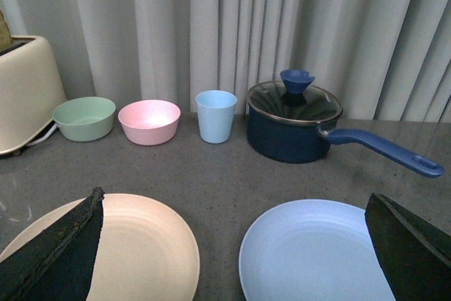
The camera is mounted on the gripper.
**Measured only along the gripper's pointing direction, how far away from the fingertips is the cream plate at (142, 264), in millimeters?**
163 mm

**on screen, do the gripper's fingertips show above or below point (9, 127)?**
below

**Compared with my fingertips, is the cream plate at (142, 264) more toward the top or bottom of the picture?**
bottom

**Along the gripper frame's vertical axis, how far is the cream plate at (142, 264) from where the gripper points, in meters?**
down: 0.245 m

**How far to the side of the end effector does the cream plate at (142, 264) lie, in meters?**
left: 0.081 m

